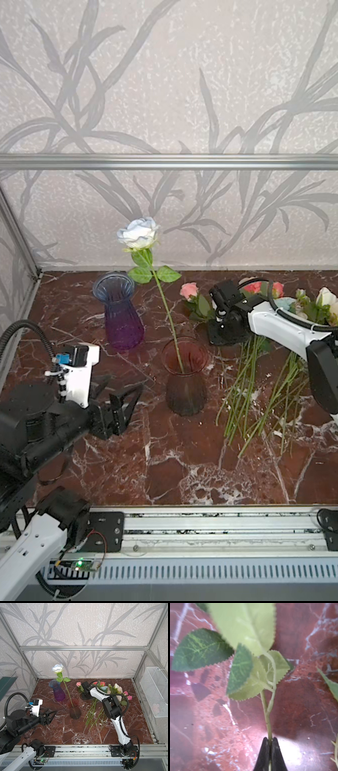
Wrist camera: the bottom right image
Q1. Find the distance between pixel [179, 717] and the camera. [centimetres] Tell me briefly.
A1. Relative to the camera, pixel [179, 717] sits at a depth of 15.5 centimetres.

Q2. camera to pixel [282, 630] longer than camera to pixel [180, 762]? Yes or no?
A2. No.

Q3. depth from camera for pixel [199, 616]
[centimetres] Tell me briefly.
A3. The estimated depth of pixel [199, 616] from the camera is 12.7 centimetres.

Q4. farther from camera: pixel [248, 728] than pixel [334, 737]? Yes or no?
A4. Yes.

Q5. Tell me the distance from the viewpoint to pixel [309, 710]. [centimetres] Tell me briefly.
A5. The camera is separated from pixel [309, 710] by 8.9 centimetres.

